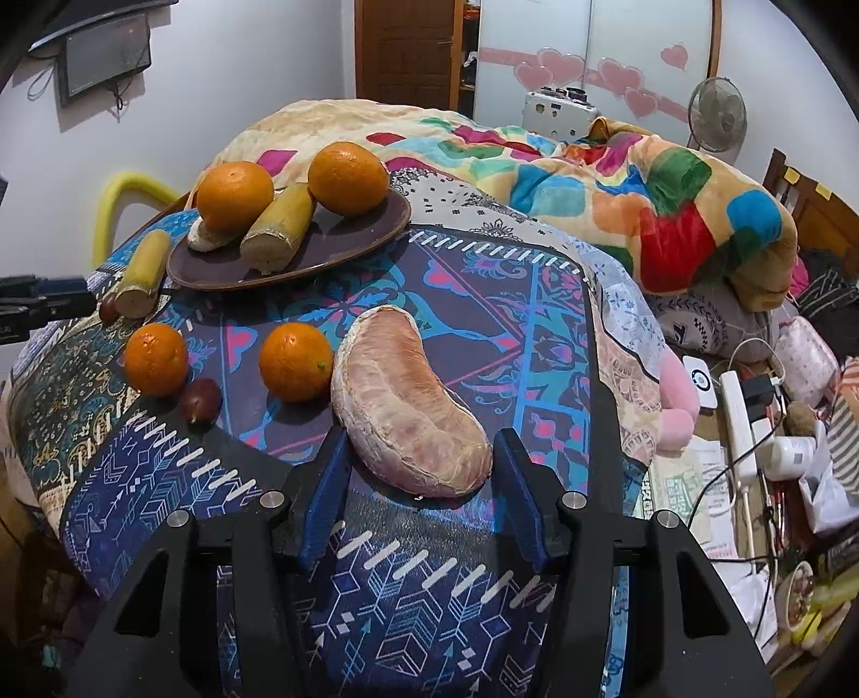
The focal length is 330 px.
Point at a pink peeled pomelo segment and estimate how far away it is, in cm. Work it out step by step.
Position in the image: (408, 398)
Edge pixels: (352, 444), (444, 385)
Size in the image = √((444 - 352)² + (444 - 385)²) = 109 px
Real size ≈ 4.1 cm
Distance from the camera = focal length · real size / size in the image = 330 · 4.1 / 109 = 12.4 cm
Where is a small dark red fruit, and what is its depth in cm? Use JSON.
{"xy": [200, 400], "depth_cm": 11.9}
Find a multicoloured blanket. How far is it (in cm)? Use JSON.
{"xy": [591, 177], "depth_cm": 48.8}
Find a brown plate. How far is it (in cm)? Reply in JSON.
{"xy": [344, 242], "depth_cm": 22.3}
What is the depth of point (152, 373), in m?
0.115
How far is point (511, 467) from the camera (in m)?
0.094
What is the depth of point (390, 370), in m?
0.124
